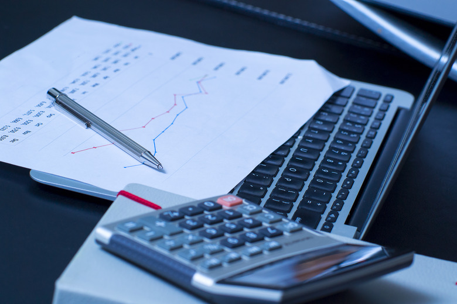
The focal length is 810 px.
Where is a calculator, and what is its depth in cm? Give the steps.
Location: (243, 253)
Edge pixels: (95, 234), (407, 265)
Apparent size = √((407 - 95)² + (265 - 234)²) = 314 px
Physical size ≈ 16.5 cm
Distance from the camera = focal length × physical size / apparent size = 810 × 16.5 / 314 = 42.6 cm
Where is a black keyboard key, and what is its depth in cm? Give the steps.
Location: (278, 205)
Edge pixels: (265, 203), (291, 207)
Apparent size = √((291 - 265)² + (207 - 203)²) = 26 px
Physical size ≈ 1.8 cm
Distance from the camera = focal length × physical size / apparent size = 810 × 1.8 / 26 = 56.1 cm
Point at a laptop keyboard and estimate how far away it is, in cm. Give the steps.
Location: (323, 160)
Edge pixels: (274, 210), (389, 93)
Apparent size = √((389 - 274)² + (210 - 93)²) = 164 px
Physical size ≈ 12.1 cm
Distance from the camera = focal length × physical size / apparent size = 810 × 12.1 / 164 = 59.8 cm
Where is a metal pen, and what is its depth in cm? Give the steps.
Location: (103, 128)
Edge pixels: (47, 91), (161, 168)
Apparent size = √((161 - 47)² + (168 - 91)²) = 138 px
Physical size ≈ 10.3 cm
Distance from the camera = focal length × physical size / apparent size = 810 × 10.3 / 138 = 60.5 cm
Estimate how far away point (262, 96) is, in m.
0.690
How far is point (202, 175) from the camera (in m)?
0.568
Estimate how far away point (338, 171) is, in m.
0.593
